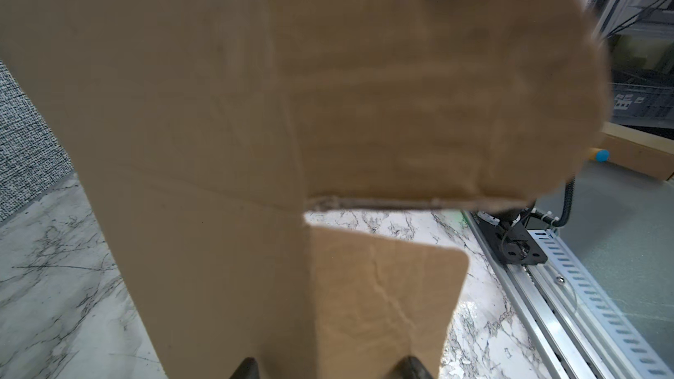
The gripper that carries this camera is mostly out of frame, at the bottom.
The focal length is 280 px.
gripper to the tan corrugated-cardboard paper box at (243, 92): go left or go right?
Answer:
left
